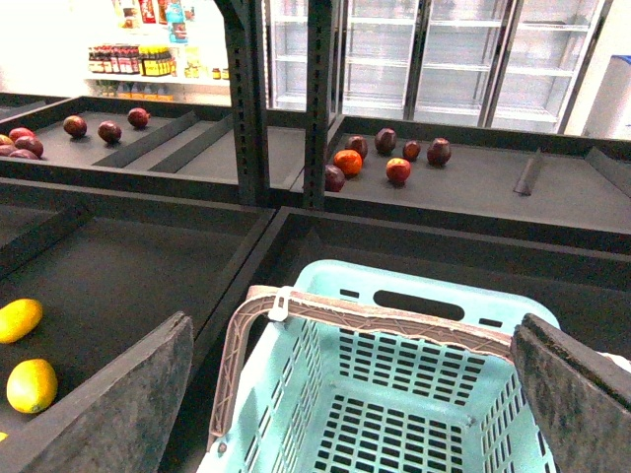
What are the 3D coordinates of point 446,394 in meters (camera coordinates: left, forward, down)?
(-0.176, 0.523, 0.205)

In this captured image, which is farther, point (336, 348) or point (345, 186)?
point (345, 186)

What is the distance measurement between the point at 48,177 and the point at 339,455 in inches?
42.43

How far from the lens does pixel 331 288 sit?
19.51 inches

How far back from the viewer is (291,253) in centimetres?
82.5

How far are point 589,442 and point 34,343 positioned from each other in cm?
76.0

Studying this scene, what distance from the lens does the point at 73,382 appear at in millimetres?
563

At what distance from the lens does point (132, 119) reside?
1571 millimetres

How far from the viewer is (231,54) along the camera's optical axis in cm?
73.3

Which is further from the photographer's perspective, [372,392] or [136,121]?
[136,121]

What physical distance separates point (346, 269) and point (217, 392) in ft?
0.783

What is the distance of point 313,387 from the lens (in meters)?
0.498

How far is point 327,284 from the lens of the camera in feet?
1.613

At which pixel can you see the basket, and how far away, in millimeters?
(394, 415), 530 millimeters

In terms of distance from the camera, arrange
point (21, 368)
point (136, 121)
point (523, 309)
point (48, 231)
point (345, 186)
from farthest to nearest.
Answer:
point (136, 121) → point (345, 186) → point (48, 231) → point (21, 368) → point (523, 309)

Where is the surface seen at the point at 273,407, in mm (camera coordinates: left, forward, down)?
(39, 373, 158)

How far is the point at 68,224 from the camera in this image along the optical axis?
93.2 centimetres

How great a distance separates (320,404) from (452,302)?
22.3 cm
